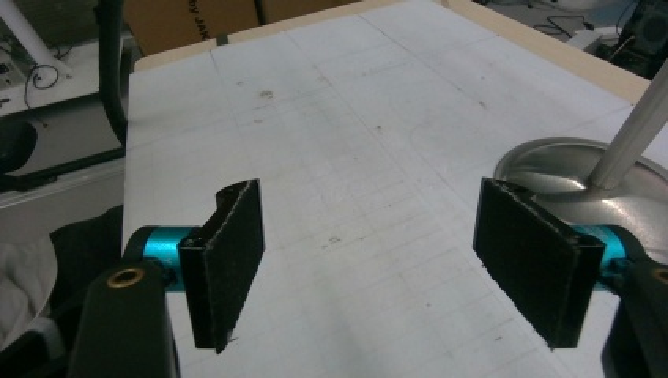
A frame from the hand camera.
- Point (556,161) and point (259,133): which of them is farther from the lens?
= point (259,133)
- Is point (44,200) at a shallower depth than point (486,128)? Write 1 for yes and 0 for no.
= 0
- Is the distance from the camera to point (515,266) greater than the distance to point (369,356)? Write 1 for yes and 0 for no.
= 0
